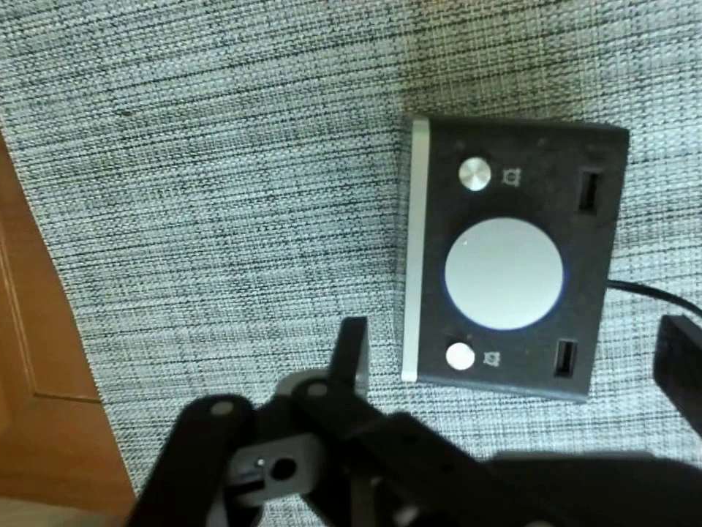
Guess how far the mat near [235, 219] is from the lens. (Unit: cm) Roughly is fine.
26 centimeters
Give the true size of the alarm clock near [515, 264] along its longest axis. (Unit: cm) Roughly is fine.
9 centimeters
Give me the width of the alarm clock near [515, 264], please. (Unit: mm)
66 millimeters
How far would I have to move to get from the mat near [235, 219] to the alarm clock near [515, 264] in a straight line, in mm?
146 millimeters
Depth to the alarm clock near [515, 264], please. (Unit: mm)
176 millimeters
